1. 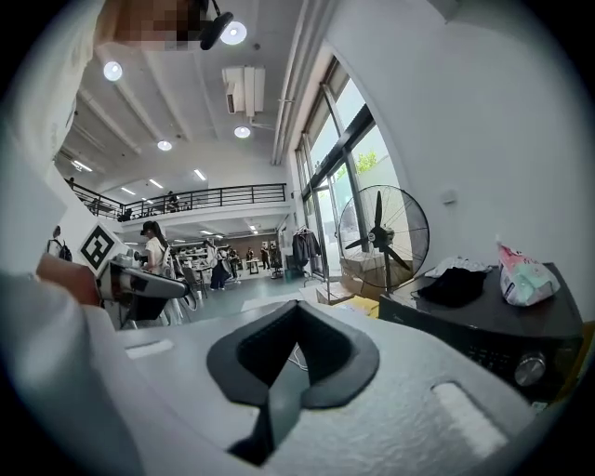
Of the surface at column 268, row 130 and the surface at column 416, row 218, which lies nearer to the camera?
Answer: the surface at column 416, row 218
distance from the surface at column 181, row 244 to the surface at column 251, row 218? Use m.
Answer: approximately 3.09 meters
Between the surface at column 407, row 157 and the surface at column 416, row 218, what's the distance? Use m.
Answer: approximately 0.53 meters
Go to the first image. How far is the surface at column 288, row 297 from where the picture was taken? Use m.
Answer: approximately 2.70 meters
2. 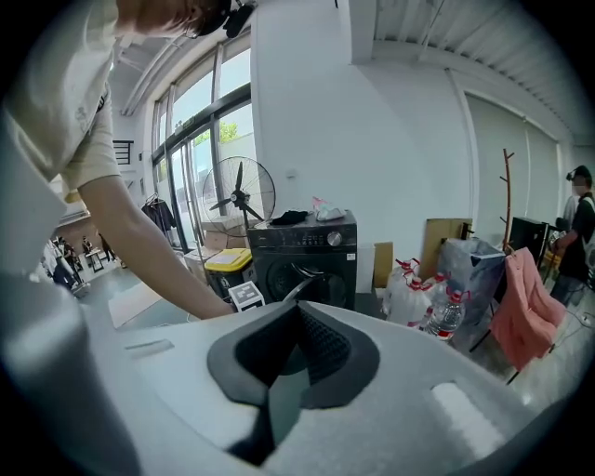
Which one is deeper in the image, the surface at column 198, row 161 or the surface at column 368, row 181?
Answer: the surface at column 198, row 161
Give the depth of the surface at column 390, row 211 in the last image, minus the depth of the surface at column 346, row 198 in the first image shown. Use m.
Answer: -1.13 meters
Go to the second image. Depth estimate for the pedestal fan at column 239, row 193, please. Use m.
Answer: approximately 1.22 meters
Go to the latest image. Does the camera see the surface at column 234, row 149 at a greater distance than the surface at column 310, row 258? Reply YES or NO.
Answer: YES
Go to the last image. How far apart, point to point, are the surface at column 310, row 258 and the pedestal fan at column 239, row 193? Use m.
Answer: approximately 0.94 meters
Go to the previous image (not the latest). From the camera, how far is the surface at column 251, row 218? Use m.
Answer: approximately 4.87 meters
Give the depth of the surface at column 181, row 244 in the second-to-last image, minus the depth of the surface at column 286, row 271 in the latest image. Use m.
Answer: 3.84 meters
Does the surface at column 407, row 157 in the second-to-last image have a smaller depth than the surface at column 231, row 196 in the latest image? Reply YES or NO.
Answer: YES
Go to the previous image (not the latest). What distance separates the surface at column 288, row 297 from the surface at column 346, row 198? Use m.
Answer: approximately 2.18 meters
